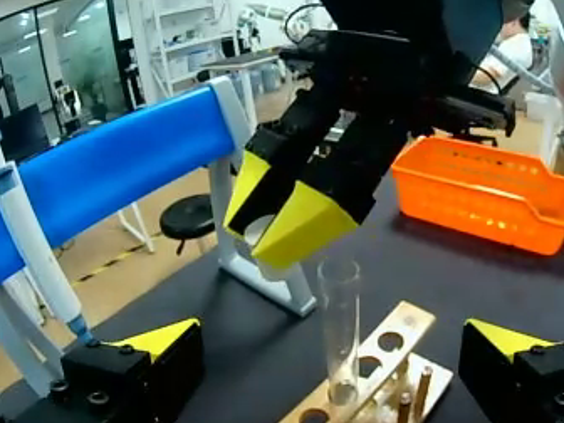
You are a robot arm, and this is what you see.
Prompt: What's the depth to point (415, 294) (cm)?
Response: 40.8 cm.

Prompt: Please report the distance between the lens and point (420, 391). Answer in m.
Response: 0.253 m.

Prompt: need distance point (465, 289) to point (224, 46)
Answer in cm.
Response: 513.0 cm.

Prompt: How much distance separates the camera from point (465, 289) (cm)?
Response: 39.5 cm.

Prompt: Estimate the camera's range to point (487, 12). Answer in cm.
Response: 13.4 cm.

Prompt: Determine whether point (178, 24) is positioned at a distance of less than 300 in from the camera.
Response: Yes.

